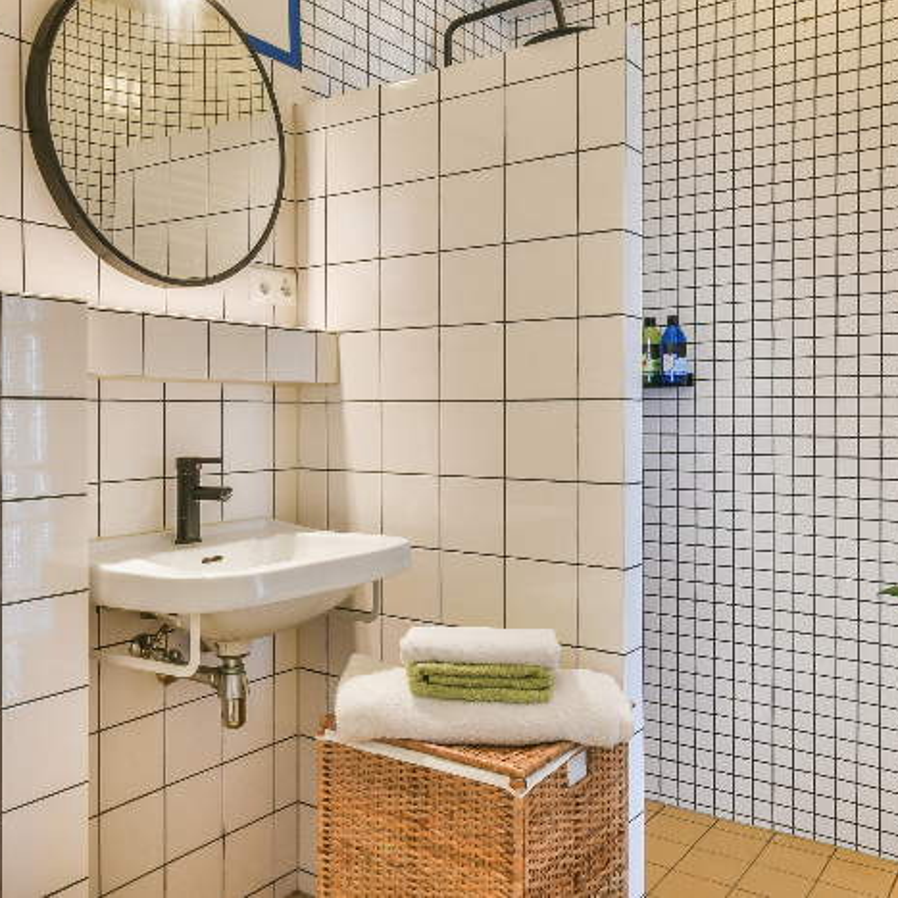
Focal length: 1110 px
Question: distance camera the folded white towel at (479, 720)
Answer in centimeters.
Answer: 137.4

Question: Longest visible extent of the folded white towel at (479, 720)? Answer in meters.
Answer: 0.370

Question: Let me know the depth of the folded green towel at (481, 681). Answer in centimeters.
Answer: 139.9

